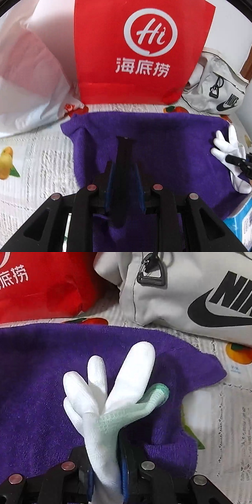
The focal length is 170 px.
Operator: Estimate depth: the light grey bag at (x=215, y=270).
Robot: 13.0 cm
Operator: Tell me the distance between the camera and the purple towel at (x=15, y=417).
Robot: 14.8 cm
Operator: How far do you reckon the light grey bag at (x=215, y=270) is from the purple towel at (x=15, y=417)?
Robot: 25.5 cm
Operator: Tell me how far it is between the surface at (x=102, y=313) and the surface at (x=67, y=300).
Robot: 5.8 cm
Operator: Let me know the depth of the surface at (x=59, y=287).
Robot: 19.3 cm
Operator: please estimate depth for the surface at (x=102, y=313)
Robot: 24.6 cm
